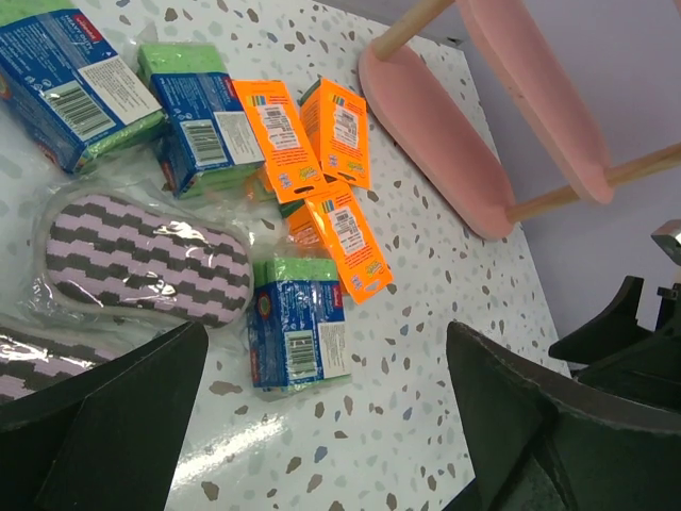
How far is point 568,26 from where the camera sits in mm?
744

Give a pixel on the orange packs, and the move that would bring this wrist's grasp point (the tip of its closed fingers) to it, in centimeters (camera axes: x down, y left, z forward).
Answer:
(351,243), offset (-4.1, -1.3, 30.4)

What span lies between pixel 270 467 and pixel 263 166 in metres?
0.282

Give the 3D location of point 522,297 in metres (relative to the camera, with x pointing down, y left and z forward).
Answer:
(0.071, -0.324, 0.762)

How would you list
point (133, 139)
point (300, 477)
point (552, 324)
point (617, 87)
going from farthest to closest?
point (552, 324), point (617, 87), point (300, 477), point (133, 139)

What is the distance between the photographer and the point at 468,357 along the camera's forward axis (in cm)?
12.2

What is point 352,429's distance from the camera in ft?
1.475

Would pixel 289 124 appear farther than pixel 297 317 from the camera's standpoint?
Yes

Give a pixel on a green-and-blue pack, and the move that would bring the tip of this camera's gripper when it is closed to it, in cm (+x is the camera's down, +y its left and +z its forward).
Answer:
(299, 333), offset (4.0, 3.3, 21.2)

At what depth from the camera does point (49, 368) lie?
0.821ft

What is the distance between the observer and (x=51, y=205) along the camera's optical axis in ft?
0.927

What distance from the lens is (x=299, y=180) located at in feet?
1.393

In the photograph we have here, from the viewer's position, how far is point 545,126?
512mm

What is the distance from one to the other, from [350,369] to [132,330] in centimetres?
19.1

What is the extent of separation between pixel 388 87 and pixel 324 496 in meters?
0.533

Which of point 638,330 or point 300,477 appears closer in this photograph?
point 300,477

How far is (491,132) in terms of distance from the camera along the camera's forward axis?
0.878 metres

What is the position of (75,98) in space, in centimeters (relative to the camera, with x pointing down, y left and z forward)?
(-11.5, 19.5, 29.4)

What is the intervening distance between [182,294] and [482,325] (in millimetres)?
489
